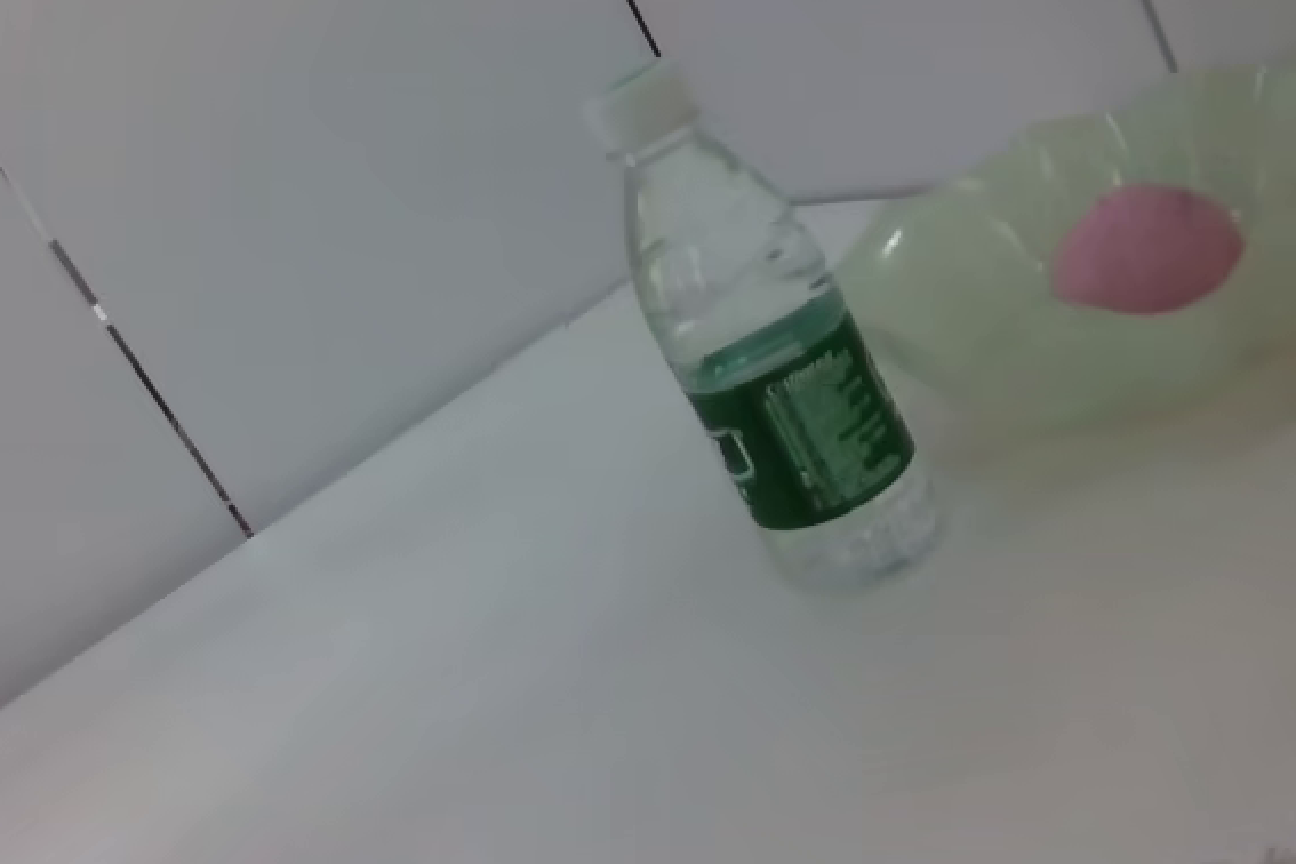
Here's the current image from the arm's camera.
- farther from camera: the pale translucent fruit plate or the bottle?
A) the bottle B) the pale translucent fruit plate
- B)
- So how long's the bottle?
A) 26 cm B) 18 cm
- B)
- Quick check: width of the bottle?
A) 3 cm B) 6 cm C) 2 cm D) 1 cm
- B)
